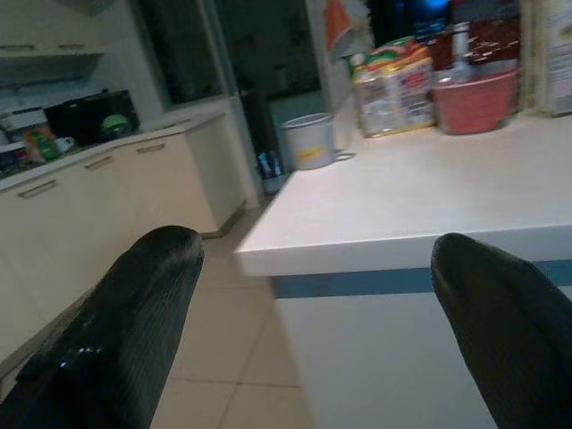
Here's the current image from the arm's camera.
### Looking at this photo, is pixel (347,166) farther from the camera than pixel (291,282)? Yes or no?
yes

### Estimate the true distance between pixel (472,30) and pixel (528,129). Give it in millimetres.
200 mm

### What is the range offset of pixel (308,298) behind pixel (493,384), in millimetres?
325 mm

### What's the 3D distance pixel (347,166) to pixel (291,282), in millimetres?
247 mm

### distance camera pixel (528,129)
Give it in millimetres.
528 mm

